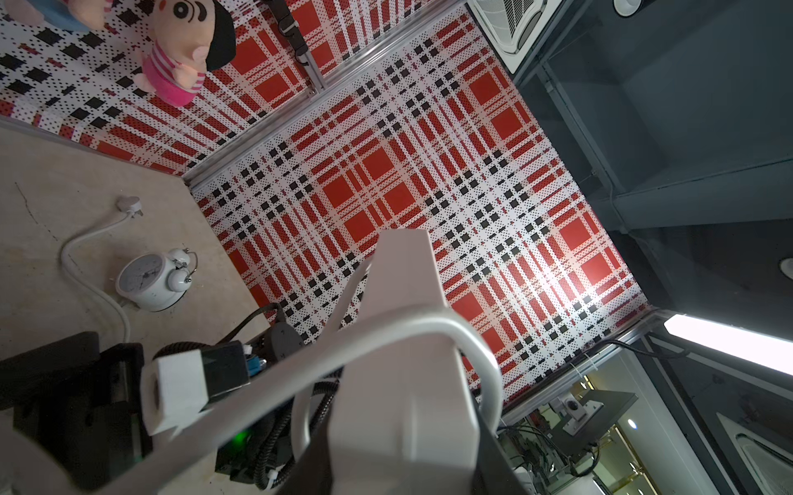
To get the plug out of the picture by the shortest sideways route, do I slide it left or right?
Left
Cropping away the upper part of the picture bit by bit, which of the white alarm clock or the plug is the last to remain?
The white alarm clock
